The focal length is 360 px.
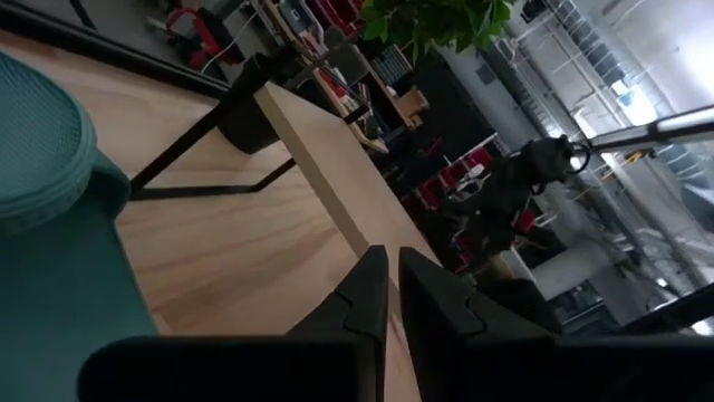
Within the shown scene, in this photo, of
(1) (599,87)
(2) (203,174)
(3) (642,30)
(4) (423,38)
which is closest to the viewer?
(2) (203,174)

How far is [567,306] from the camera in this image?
4411 mm

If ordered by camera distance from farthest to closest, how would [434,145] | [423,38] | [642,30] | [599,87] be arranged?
[434,145]
[599,87]
[642,30]
[423,38]

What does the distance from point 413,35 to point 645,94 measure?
4.004 m

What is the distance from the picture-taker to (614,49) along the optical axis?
11.265 feet

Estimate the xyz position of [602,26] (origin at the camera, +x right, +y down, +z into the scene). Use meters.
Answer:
(2.361, -1.721, 3.459)

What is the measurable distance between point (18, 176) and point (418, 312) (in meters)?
0.150

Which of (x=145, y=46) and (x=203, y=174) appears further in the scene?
(x=145, y=46)

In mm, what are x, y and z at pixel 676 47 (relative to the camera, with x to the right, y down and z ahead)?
(2644, -1304, 2981)

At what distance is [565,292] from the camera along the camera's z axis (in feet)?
14.510

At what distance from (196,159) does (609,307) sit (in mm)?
5236

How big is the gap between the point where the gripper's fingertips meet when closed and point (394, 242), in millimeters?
186

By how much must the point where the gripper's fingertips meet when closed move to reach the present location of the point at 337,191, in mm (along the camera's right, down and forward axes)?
(-25, -28, 142)

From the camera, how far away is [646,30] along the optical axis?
10.310 ft

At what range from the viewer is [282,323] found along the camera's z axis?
0.347m

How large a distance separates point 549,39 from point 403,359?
4.479 metres

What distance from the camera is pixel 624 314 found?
4.303 m

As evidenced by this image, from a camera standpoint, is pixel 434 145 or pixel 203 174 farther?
pixel 434 145

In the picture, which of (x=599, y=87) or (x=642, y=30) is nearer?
(x=642, y=30)

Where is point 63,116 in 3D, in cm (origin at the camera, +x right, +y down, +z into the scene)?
(-12.6, -3.7, 15.2)

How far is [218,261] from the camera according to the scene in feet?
1.072

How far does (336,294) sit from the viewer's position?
0.244 ft

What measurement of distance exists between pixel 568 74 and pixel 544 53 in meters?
0.350

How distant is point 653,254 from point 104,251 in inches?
200.22

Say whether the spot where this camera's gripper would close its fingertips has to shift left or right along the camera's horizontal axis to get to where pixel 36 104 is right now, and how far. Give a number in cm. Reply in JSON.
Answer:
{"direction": "left", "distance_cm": 14.7}

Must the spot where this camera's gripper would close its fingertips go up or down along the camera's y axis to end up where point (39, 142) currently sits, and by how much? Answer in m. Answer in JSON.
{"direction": "up", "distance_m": 0.044}

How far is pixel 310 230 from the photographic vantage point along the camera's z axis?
530 mm
